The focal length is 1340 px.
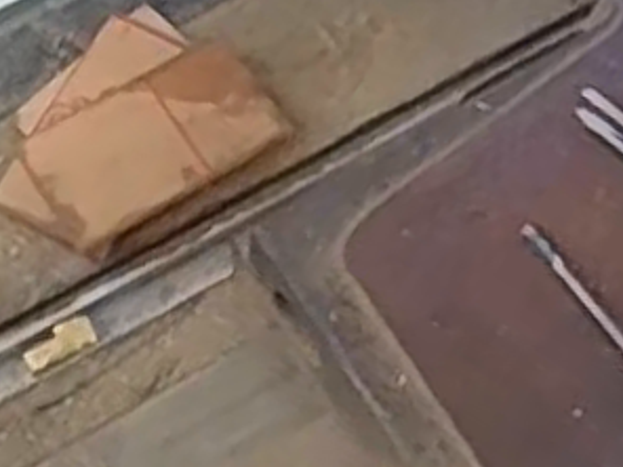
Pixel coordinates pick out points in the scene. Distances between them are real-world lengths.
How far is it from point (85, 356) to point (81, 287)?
0.064 ft

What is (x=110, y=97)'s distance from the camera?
37.7 cm

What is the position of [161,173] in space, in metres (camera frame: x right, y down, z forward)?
(-0.042, -0.017, 0.371)

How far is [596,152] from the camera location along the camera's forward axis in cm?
26.8

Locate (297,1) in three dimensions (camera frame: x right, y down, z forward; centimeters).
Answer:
(-0.4, -7.0, 40.2)

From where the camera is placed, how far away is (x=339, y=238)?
0.860ft

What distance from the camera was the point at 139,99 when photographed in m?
0.377

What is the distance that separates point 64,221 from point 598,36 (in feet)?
0.511

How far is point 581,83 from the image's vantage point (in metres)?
0.275

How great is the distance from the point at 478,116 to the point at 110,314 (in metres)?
0.146

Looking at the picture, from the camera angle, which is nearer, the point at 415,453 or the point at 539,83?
the point at 415,453

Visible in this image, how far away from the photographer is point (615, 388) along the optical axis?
25.2 centimetres

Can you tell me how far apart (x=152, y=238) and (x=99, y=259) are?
0.016 meters

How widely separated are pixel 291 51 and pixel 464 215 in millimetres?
146

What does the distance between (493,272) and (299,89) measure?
0.146 meters

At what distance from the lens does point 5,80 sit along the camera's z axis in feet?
1.261

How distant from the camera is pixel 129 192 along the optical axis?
36.8 centimetres

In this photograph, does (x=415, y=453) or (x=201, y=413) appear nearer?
(x=415, y=453)

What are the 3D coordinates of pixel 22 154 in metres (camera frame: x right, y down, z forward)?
(-0.081, -0.022, 0.371)

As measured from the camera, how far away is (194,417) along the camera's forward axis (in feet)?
0.943
